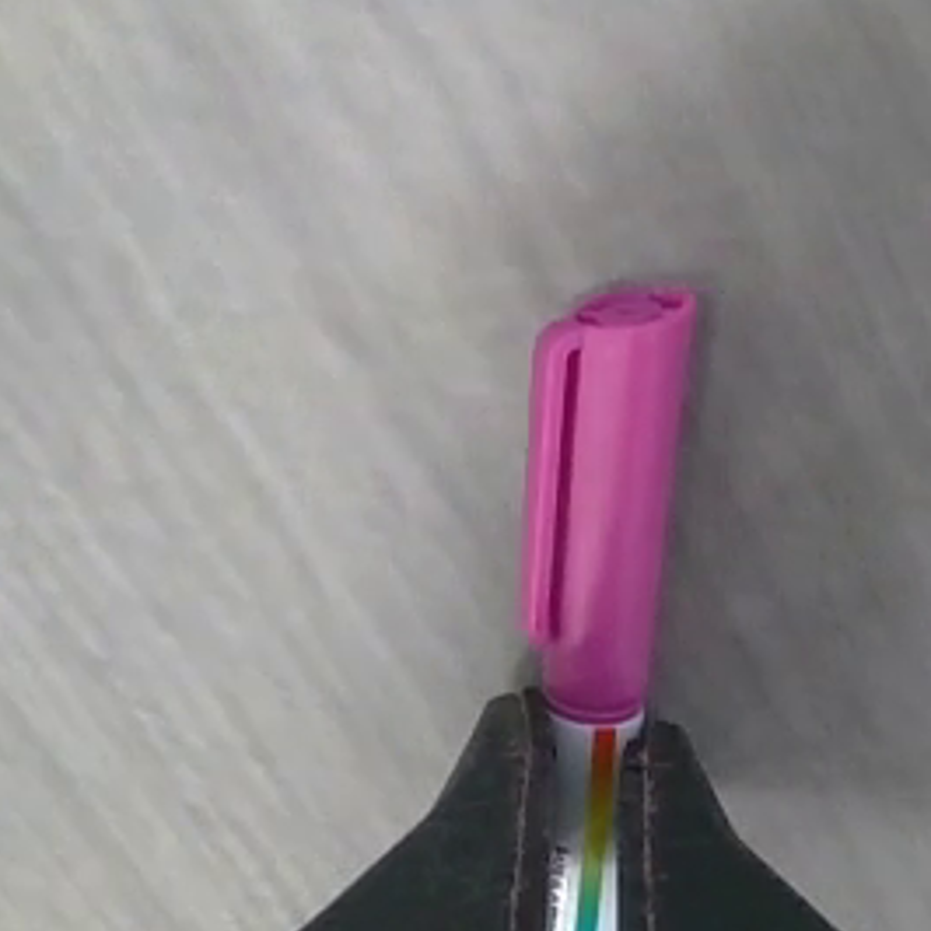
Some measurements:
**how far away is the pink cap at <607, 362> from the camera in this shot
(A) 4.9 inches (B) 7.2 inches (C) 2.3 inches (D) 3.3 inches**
(A)

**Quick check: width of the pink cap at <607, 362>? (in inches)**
0.5 inches

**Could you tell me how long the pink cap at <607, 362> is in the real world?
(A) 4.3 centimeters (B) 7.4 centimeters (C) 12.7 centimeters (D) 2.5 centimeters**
(A)

